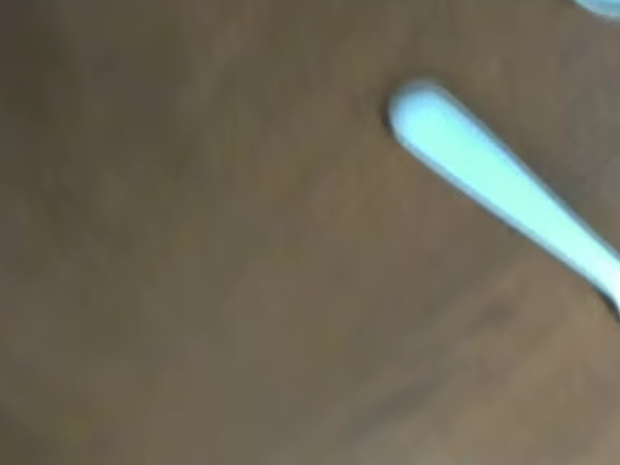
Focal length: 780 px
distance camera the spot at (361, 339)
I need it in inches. 12.0 in.
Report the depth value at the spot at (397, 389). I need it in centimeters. 30.7 cm.
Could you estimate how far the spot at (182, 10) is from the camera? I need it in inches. 11.4 in.
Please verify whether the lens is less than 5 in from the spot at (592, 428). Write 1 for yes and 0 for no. 0
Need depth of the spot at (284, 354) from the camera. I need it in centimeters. 31.5 cm.
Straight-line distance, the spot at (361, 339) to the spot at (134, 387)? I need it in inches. 3.9 in.
